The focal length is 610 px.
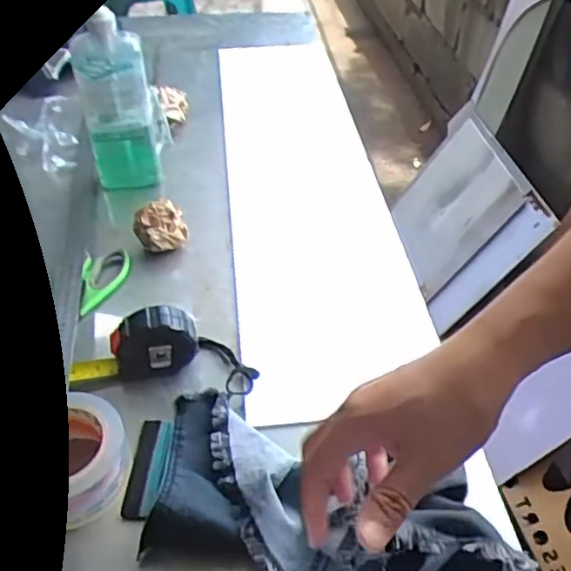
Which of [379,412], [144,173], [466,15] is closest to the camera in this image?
[379,412]

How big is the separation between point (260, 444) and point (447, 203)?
1.42 meters

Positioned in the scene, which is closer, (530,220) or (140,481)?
(140,481)

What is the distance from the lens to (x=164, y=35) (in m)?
1.32

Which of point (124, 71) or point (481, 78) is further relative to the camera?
point (481, 78)

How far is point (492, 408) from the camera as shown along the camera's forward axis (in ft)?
1.11

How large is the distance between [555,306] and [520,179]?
137.5cm

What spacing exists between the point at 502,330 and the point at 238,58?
1098mm

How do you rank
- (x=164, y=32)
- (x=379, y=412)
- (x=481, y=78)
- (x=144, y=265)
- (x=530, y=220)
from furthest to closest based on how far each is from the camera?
(x=481, y=78) → (x=530, y=220) → (x=164, y=32) → (x=144, y=265) → (x=379, y=412)

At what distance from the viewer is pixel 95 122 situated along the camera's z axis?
2.702 ft

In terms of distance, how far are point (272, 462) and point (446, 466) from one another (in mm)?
220

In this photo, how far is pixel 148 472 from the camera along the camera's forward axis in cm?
57.0

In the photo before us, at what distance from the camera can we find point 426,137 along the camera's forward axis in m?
2.57

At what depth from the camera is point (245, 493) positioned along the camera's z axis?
0.52m

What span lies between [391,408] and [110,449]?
1.008ft

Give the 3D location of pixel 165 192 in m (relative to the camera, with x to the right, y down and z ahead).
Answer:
(-0.180, -0.139, 0.912)

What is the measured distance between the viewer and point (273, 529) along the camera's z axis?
1.620 feet

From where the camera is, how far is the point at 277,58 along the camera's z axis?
4.132ft

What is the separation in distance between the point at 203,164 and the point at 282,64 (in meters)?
0.43

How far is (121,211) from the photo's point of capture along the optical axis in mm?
899

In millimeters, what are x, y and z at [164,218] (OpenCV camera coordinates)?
(-155, -85, 778)

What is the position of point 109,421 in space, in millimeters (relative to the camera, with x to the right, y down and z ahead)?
(-163, 126, 561)

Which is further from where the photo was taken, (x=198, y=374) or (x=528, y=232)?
(x=528, y=232)
